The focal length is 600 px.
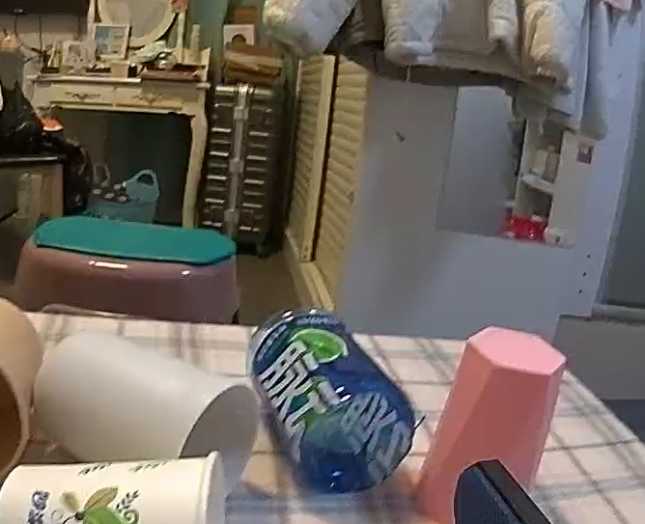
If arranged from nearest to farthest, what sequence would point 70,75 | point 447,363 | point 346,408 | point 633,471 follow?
point 346,408, point 633,471, point 447,363, point 70,75

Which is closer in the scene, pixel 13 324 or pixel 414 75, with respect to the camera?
pixel 13 324

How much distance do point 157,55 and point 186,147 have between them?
1.365 ft

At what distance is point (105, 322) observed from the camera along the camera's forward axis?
45.9cm

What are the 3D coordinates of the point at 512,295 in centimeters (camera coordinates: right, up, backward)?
(48.2, -7.9, -144.8)

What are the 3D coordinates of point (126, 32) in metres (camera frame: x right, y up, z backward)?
(-0.848, 1.053, -2.441)

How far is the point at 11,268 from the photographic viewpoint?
6.285ft

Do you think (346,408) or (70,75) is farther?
(70,75)

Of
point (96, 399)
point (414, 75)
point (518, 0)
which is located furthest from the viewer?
point (414, 75)

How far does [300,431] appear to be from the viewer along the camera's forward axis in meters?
0.287

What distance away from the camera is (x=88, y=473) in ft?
0.644

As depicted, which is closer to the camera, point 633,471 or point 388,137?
point 633,471

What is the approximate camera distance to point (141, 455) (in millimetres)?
239

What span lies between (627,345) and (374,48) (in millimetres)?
1140

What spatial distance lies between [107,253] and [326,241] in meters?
1.090

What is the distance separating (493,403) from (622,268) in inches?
59.14

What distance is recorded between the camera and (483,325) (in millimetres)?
1461

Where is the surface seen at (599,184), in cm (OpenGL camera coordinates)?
(73.5, 20.5, -143.9)

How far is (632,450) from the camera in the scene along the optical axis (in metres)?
0.381

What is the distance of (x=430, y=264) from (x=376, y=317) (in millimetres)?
180

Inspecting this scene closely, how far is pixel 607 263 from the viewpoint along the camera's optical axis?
1.539m

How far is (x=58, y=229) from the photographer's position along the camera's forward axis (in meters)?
0.861

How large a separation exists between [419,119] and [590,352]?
0.846m
